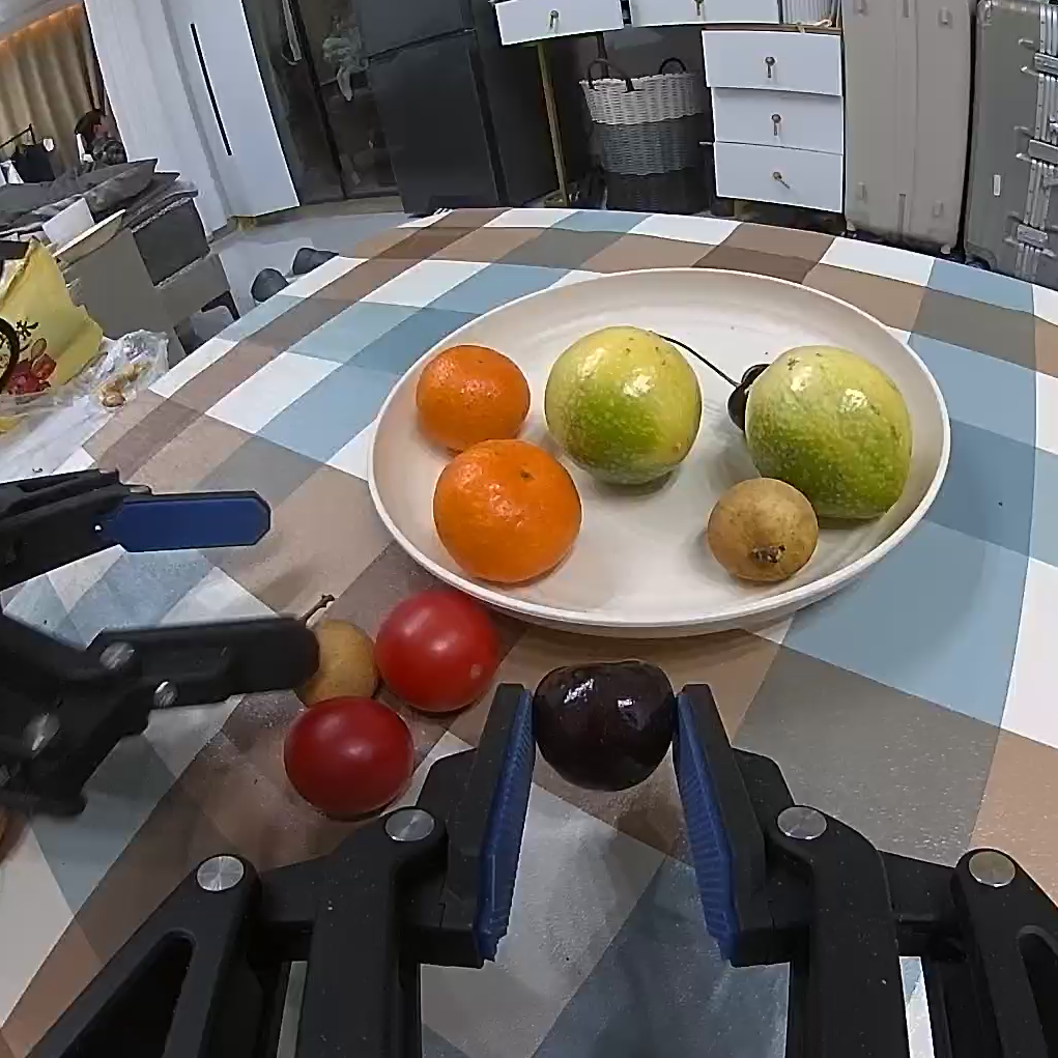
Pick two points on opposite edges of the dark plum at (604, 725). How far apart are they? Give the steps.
Physical span ≈ 2.5 cm
Edge pixels: (601, 662), (609, 792)
Span in pixels = √((609 - 601)² + (792 - 662)²) = 130 px
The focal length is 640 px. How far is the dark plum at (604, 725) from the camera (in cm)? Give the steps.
Depth = focal length × physical span / span in pixels = 640 × 2.5 / 130 = 12.3 cm
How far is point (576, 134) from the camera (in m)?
1.746
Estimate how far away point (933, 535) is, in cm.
18.5
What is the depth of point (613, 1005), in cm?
11.0
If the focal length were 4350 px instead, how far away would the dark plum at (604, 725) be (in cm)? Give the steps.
Depth = focal length × physical span / span in pixels = 4350 × 2.5 / 130 = 83.7 cm
